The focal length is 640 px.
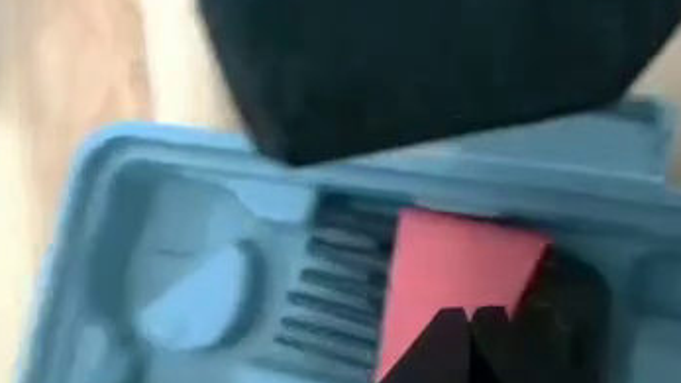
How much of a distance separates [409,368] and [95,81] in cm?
13.8

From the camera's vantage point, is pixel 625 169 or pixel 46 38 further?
pixel 46 38

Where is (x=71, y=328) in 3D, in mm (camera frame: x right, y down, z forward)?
(-57, 29, 140)

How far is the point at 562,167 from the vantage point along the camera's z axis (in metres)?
0.108

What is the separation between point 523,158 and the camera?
110mm

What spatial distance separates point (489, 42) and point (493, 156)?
58mm

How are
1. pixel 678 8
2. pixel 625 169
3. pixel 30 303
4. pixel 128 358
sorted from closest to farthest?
pixel 678 8, pixel 625 169, pixel 128 358, pixel 30 303

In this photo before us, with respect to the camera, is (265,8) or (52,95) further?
(52,95)

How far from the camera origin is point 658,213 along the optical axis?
10.6 cm

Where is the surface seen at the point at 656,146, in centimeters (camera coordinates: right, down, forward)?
(5.4, -0.8, 10.4)

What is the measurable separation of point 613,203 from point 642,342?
0.026 m

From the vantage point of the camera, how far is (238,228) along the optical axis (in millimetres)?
139

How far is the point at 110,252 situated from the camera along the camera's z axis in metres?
0.143

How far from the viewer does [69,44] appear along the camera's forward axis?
18.9 centimetres

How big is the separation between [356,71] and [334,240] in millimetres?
69

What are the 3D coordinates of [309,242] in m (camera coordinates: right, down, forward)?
(-0.006, 0.010, 0.127)

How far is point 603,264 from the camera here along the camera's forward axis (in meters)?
0.113

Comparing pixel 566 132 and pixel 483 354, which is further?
pixel 566 132

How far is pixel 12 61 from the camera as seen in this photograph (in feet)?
0.642

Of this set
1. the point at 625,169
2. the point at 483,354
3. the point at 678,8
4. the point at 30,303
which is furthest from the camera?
the point at 30,303

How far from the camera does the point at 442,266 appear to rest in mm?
110

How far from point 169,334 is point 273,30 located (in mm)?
92

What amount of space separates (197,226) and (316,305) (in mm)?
36
